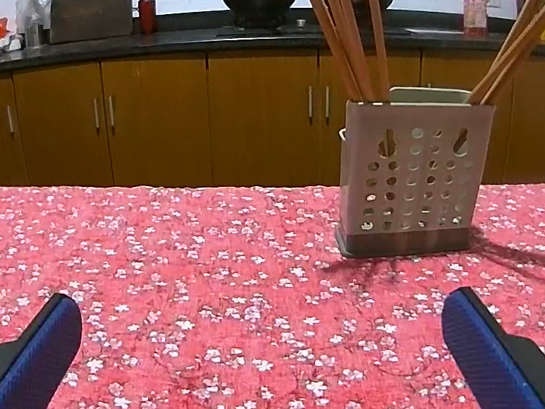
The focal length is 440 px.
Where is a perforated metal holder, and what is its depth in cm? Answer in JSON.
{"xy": [414, 152], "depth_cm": 35.1}
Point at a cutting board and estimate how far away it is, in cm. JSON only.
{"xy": [89, 9], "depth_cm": 182.9}
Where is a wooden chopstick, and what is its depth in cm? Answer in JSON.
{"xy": [320, 9], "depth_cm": 30.3}
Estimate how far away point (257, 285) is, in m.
0.351
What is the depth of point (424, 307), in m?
0.307
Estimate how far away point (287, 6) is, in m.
1.595
